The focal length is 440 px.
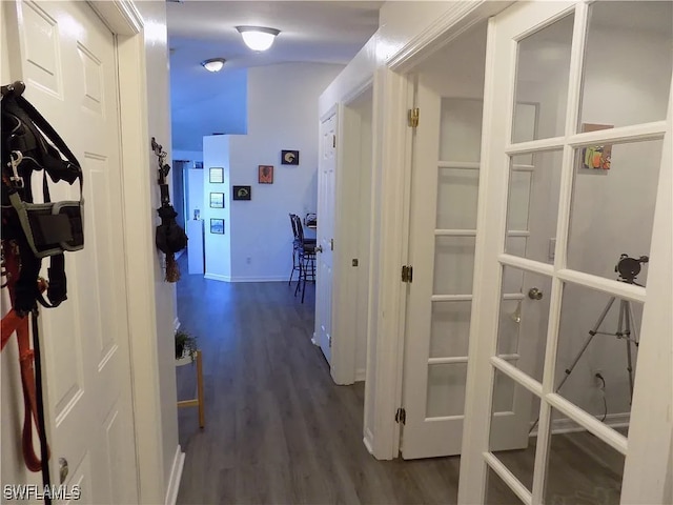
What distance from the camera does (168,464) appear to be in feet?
6.61

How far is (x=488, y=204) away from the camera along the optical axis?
4.81ft

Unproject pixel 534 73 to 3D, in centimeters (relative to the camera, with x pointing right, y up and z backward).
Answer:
(59, 53, -132)

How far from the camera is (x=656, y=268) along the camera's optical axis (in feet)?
2.84

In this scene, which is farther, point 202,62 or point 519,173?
point 202,62

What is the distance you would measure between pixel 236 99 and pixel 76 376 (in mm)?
7473

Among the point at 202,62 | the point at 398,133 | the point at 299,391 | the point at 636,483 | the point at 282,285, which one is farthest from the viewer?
the point at 282,285

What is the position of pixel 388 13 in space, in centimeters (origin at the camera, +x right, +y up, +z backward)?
(26, 121, -223)

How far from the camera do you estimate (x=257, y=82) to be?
653cm

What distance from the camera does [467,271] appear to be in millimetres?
2367

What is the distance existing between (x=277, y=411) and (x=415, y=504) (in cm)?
116

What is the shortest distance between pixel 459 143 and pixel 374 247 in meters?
0.70

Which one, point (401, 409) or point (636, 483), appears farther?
point (401, 409)

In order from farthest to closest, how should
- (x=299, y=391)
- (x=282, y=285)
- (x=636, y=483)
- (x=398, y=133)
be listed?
1. (x=282, y=285)
2. (x=299, y=391)
3. (x=398, y=133)
4. (x=636, y=483)

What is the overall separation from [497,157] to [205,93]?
22.1 feet

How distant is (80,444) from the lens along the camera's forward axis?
1.12m

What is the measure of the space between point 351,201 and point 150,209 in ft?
6.21

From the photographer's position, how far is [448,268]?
2354 millimetres

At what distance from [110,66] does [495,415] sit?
1.70 metres

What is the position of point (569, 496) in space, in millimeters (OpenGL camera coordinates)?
(652, -682, -1238)

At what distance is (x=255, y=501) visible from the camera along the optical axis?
213 centimetres

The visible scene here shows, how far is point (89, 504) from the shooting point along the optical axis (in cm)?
118

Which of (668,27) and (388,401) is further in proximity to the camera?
(388,401)
